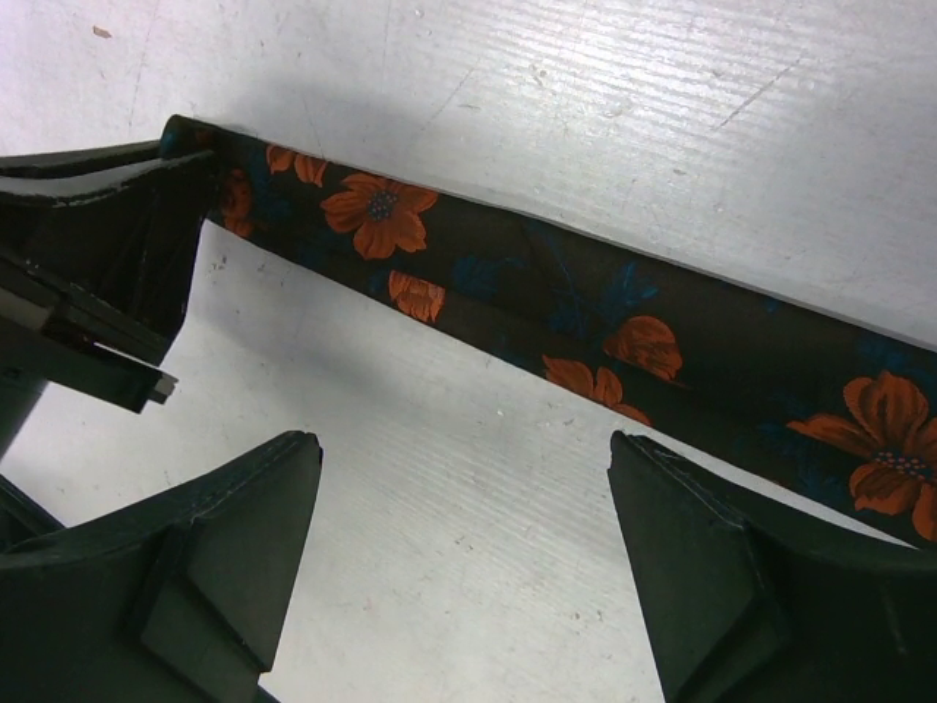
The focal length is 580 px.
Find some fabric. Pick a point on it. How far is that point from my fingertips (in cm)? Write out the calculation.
Where the fingertips would meet: at (454, 422), depth: about 14.9 cm
Fabric: at (811, 402), depth: about 14.8 cm
Forward = object depth - fingertip depth = 14.8 - 14.9 = -0.1 cm
Right of the fingertips: about 9.3 cm
Down from the fingertips: about -0.5 cm
Total distance = sqrt(forward^2 + right^2 + down^2) = sqrt((-0.1)^2 + 9.3^2 + (-0.5)^2) = 9.3 cm
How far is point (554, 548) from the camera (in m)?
0.218
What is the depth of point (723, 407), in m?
0.161
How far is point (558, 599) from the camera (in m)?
0.224
